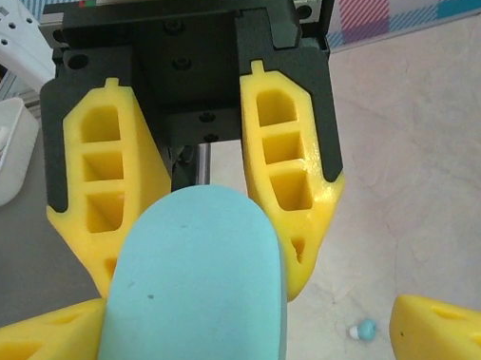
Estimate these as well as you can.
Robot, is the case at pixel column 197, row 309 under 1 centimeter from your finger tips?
No.
